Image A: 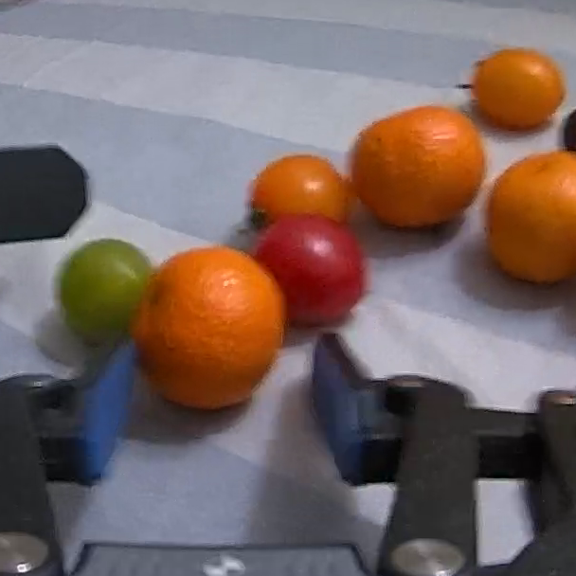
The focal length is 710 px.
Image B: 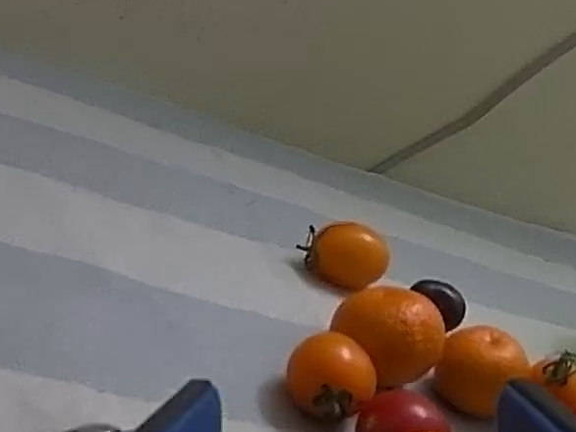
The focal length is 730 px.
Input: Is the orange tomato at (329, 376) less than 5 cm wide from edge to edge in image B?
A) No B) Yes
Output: B)
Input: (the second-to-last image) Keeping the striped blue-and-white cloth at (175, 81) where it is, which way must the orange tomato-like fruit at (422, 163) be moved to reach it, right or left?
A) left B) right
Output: A)
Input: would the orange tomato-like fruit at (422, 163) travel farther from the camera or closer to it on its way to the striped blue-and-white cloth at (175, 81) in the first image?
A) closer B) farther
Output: B)
